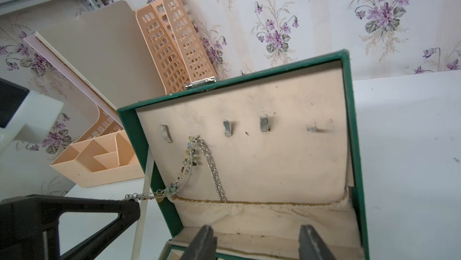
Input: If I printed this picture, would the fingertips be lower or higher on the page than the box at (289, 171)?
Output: lower
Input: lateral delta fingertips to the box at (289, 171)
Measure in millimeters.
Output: 33 millimeters right
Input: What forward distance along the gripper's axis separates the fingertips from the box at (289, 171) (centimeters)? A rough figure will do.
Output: approx. 9 centimeters
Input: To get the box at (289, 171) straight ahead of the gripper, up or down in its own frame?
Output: down
